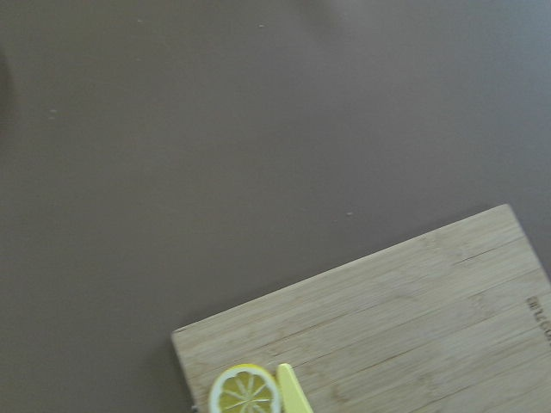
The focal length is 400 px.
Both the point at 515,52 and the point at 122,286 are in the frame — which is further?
the point at 515,52

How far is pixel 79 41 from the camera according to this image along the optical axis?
0.404 meters

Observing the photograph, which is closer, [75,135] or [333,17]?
[75,135]

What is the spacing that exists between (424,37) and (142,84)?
296 millimetres

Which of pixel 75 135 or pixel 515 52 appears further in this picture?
pixel 515 52

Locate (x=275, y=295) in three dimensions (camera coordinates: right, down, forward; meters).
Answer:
(0.000, 0.075, 0.348)

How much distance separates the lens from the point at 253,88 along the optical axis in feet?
1.323

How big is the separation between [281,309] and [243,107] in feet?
0.653

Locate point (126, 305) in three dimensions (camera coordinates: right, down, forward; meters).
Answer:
(-0.133, 0.086, 0.357)

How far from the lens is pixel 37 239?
0.364 meters

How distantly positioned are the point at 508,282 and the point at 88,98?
43.2 cm

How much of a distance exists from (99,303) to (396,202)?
0.289 meters

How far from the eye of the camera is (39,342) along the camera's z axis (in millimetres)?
347

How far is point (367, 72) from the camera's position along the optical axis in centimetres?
41.2

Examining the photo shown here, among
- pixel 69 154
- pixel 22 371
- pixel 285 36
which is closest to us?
pixel 22 371

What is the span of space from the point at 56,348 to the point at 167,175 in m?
0.180

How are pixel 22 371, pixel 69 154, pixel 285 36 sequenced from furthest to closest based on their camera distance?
pixel 285 36, pixel 69 154, pixel 22 371

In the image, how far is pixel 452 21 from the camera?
42.9 cm

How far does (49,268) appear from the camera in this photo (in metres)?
0.360

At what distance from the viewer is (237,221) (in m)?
0.376

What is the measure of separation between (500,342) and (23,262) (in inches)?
16.90

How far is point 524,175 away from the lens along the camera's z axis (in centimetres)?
39.7

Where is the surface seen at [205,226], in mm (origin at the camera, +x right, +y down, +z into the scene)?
(-66, 17, 374)
